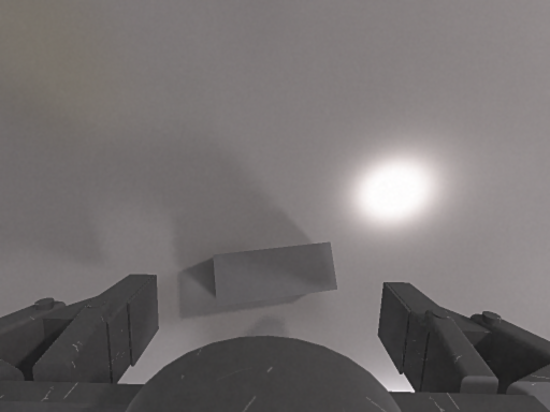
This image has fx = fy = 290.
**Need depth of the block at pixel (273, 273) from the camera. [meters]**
Estimated at 0.137 m.

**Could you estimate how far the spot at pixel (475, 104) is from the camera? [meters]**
Its depth is about 0.210 m.

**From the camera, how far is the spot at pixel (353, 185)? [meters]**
Close to 0.181 m.

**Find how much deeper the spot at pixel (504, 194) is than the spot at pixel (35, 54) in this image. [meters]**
Looks like 0.033 m.

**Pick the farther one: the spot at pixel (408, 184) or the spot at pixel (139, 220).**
The spot at pixel (408, 184) is deeper.

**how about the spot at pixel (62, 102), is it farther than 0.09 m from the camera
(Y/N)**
Y.

